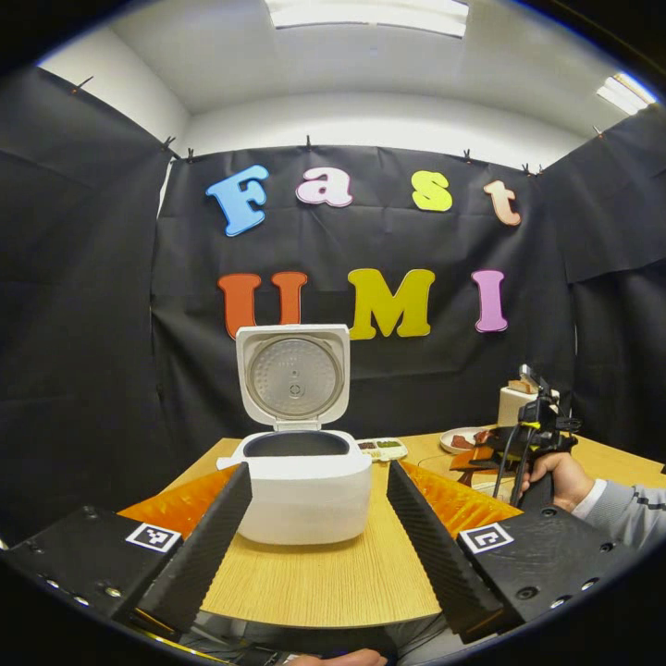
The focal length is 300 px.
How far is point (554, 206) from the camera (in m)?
0.953
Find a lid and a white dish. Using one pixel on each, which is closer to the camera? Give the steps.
Lid: pixel (293, 357), depth: about 58.2 cm
White dish: pixel (466, 433), depth: about 79.5 cm
Compare the depths: 58.2 < 79.5
Closer: lid
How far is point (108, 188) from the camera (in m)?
0.645
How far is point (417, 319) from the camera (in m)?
1.037
